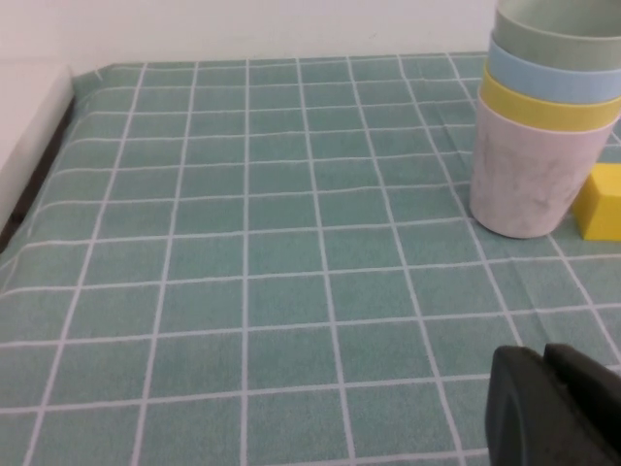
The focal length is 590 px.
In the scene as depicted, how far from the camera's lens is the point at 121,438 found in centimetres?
27.4

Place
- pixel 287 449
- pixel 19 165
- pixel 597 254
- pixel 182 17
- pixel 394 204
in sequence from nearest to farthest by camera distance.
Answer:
pixel 287 449
pixel 597 254
pixel 394 204
pixel 19 165
pixel 182 17

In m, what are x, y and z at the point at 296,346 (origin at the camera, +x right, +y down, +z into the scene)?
(-0.009, 0.057, 0.316)

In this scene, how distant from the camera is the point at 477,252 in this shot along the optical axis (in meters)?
0.371

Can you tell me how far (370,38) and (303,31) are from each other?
0.068m

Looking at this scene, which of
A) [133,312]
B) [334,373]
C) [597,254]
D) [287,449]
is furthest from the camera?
[597,254]

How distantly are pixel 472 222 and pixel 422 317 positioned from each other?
3.75 inches

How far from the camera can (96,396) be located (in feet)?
0.957

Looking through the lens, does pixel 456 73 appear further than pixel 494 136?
Yes

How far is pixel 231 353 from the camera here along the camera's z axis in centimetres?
31.2

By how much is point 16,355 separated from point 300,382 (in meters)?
0.150

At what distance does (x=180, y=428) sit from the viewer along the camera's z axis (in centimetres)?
27.8

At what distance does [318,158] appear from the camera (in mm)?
456

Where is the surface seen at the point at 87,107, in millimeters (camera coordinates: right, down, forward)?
(-198, -117, 523)

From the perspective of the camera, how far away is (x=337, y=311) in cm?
33.4

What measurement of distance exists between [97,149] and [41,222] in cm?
9.2

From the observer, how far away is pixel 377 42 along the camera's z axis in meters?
0.598

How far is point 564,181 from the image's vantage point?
0.340 meters

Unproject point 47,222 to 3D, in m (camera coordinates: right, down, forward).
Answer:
(-0.177, -0.012, 0.395)

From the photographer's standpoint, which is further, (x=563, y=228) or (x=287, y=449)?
(x=563, y=228)

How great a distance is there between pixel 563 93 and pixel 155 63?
16.37 inches

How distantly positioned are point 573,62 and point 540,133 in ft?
0.130

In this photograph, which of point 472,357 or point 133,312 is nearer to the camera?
point 472,357
